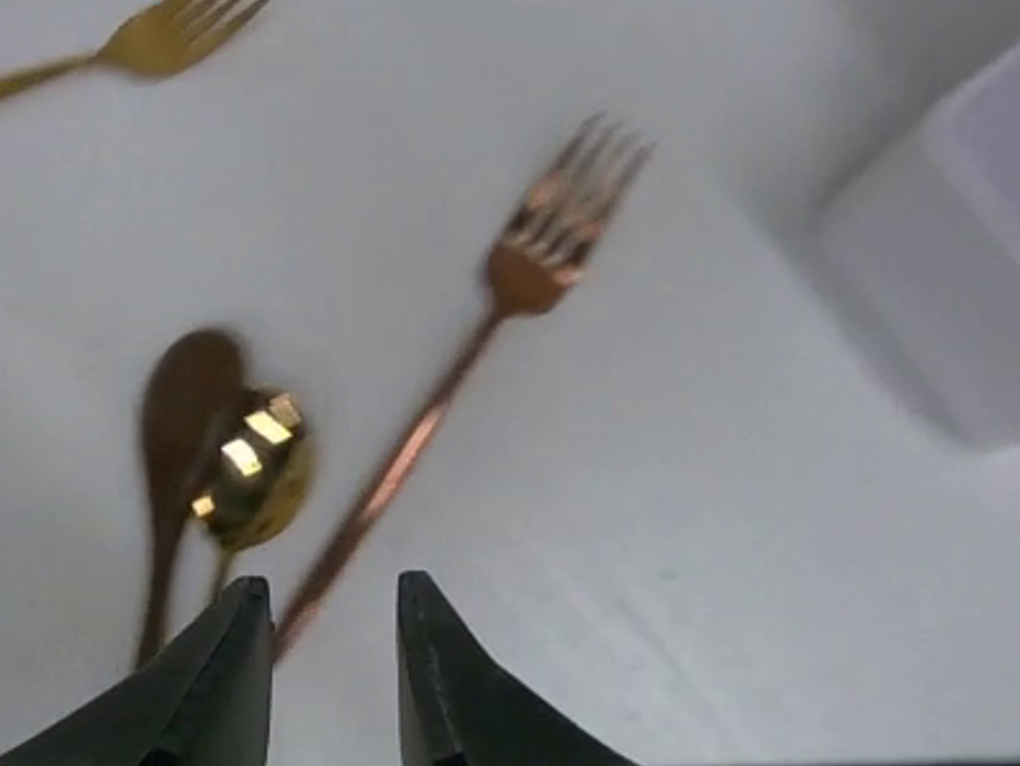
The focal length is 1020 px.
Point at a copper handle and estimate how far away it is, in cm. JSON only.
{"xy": [391, 476], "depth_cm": 30.0}
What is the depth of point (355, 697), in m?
0.291
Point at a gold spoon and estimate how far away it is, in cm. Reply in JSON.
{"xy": [253, 494], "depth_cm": 29.4}
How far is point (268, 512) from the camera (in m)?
0.294
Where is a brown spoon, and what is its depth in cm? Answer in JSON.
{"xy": [196, 381], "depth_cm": 30.0}
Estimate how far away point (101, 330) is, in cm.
30.4
